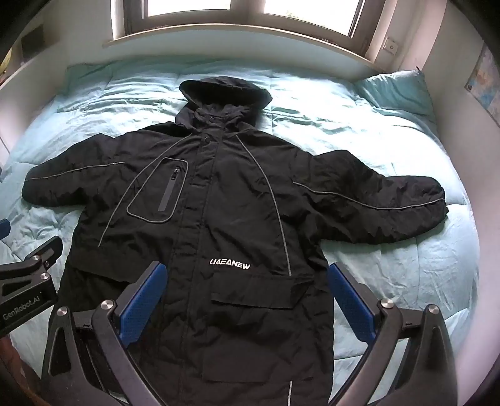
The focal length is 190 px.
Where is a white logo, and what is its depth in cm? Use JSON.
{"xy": [224, 261], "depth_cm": 32.0}
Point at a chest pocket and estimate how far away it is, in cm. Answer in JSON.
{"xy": [155, 200], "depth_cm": 35.5}
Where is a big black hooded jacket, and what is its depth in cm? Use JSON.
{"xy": [205, 195], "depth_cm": 38.2}
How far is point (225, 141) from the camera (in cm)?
46.1
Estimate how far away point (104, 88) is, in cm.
55.3
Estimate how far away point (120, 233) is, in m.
0.308
